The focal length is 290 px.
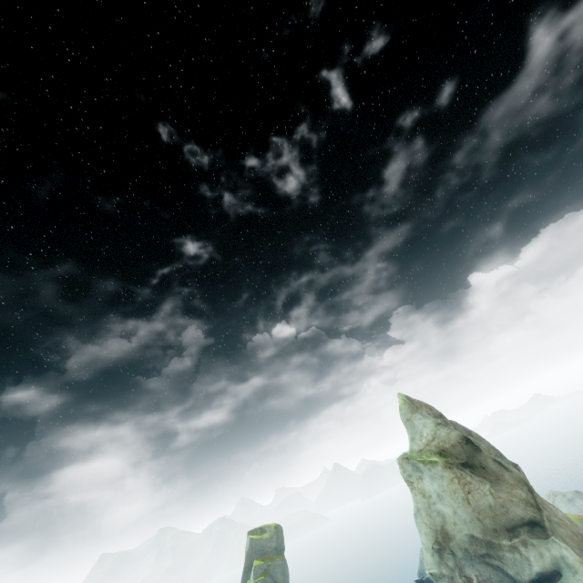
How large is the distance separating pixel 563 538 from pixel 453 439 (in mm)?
10716

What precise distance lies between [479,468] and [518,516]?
478 cm

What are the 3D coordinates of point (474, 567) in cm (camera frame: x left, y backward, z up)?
(-1749, -2792, -2648)

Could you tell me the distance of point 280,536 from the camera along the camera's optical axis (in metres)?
53.3

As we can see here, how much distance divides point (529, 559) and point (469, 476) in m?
6.93

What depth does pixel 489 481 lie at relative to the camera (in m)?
30.5

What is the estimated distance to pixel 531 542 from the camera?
87.2ft

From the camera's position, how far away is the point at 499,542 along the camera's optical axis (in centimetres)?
2741

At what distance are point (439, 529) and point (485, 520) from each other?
4609 mm

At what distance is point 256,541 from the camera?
53.0 meters

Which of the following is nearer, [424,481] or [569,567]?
[569,567]

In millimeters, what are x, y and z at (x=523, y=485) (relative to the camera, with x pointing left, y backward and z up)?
(-23748, -29859, -19828)

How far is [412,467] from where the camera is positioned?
3428 cm

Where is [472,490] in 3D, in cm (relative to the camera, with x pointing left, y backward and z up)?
(-1869, -3012, -2057)

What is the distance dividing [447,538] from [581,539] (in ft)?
36.3

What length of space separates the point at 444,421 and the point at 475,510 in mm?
11126

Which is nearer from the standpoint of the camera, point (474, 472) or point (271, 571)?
point (474, 472)

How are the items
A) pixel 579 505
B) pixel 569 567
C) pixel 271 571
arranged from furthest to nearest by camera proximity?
pixel 579 505, pixel 271 571, pixel 569 567

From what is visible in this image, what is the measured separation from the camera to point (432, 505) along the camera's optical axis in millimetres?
31531

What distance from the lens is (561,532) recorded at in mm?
26484

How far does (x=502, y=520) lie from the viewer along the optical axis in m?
28.1

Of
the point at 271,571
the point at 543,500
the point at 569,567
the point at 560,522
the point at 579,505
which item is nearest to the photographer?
the point at 569,567

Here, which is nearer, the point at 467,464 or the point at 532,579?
the point at 532,579
